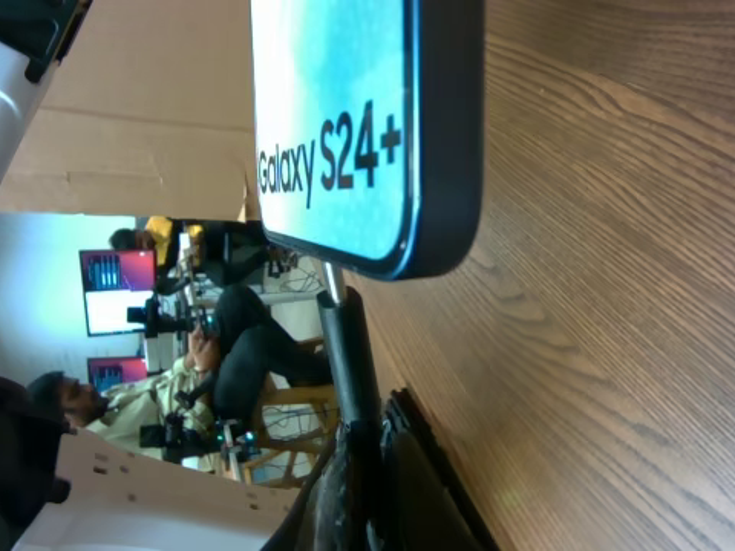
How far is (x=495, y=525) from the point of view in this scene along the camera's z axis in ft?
1.380

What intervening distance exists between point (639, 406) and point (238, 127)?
0.666 m

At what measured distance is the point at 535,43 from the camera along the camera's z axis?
364mm

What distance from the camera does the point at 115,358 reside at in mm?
3258

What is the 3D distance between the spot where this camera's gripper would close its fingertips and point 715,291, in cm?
23.9

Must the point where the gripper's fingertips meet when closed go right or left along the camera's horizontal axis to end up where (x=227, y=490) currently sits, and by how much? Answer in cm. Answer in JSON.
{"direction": "left", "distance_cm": 10.1}

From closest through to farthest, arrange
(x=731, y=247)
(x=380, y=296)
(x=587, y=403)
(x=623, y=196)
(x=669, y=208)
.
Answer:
(x=731, y=247)
(x=669, y=208)
(x=623, y=196)
(x=587, y=403)
(x=380, y=296)

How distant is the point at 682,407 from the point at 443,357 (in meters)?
0.239

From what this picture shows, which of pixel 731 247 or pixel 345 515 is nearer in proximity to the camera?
pixel 345 515

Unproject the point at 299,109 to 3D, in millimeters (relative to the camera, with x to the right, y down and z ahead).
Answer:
(-11, -26, 78)

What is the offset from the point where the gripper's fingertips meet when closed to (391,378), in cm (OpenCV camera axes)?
(2.5, 8.8, 49.5)

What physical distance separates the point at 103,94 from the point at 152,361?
2.161 meters

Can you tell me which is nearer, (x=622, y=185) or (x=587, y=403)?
(x=622, y=185)

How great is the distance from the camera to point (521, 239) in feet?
1.254

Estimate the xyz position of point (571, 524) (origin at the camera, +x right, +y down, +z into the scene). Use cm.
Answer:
(14.4, 17.5, 34.3)

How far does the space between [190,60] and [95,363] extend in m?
3.056

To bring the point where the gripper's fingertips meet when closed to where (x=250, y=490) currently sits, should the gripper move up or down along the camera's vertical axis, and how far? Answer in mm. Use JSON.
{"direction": "down", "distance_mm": 123}

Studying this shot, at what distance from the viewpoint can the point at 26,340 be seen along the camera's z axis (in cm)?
330.3

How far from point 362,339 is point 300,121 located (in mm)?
37

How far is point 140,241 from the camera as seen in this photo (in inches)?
122.59

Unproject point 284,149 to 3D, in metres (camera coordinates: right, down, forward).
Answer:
(-0.015, -0.023, 0.089)

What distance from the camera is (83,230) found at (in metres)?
3.295

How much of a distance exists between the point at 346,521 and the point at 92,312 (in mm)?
3487

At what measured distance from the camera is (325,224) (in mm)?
70

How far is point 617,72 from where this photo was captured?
300 mm

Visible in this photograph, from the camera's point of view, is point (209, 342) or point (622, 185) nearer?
point (622, 185)

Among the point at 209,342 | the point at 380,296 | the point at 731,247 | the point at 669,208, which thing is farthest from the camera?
the point at 209,342
